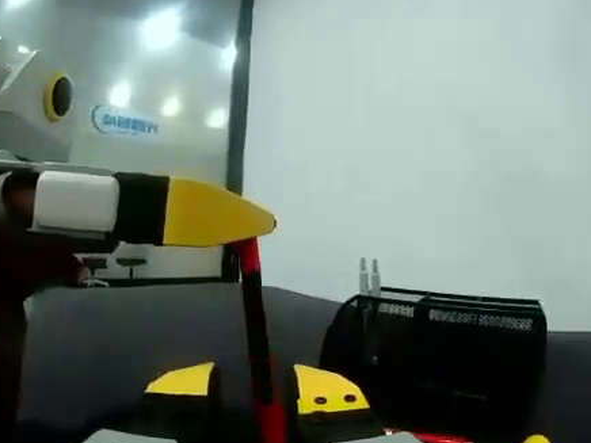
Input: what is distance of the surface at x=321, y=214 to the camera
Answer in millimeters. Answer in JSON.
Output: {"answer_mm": 794}
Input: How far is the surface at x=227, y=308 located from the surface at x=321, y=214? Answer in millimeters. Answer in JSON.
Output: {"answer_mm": 361}
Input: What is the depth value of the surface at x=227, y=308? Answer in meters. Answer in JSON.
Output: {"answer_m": 0.607}
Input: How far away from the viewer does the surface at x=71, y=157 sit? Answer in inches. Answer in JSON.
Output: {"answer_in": 25.6}
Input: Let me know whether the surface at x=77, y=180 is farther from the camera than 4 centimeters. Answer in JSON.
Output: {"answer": true}
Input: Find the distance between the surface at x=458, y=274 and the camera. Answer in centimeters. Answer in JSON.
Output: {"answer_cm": 52.3}
